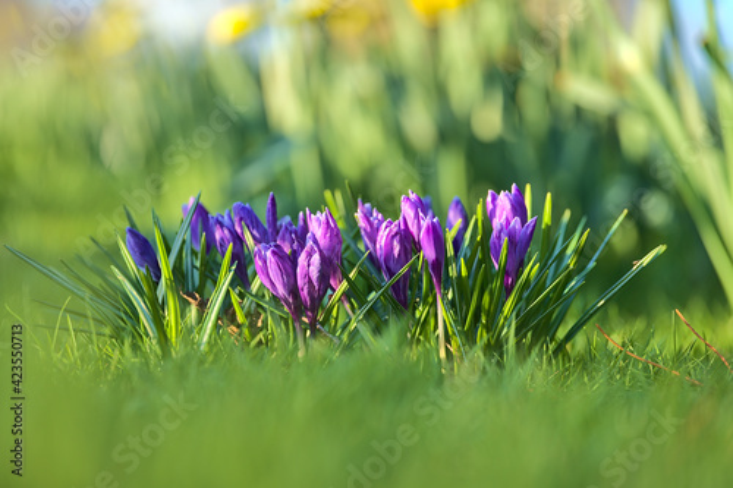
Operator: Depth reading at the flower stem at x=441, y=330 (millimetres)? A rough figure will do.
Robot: roughly 518 millimeters
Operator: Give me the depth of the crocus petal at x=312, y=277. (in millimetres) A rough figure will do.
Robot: roughly 513 millimeters
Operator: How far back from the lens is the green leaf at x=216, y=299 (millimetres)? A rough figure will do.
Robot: roughly 523 millimeters
